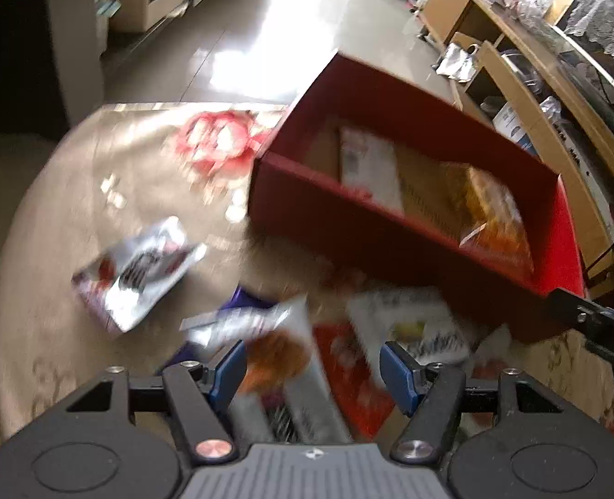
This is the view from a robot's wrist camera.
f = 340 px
From the lens, the box located at (384, 225) is about 19.7cm away.
The z-distance from the camera to the beige tablecloth located at (81, 179) is 22.8cm.
The distance between the camera and pixel (528, 208) comes out to 32.7cm.
As far as I can tell, pixel (236, 275) is 22.4cm from the camera.
The distance from the camera to pixel (117, 393) is 7.3cm.
The estimated depth of pixel (125, 249) from the camera is 19.9cm.
